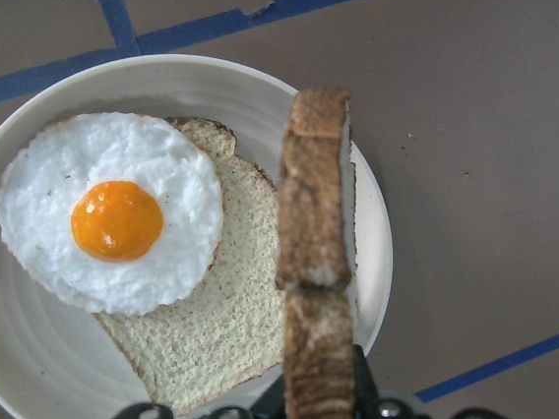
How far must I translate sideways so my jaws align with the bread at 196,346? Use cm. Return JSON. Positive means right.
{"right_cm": -5.7}
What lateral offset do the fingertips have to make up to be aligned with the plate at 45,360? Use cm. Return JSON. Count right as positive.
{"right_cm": -12.7}
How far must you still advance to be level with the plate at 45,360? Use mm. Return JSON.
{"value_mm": 53}
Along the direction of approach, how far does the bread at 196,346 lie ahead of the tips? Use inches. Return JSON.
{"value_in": 2.4}
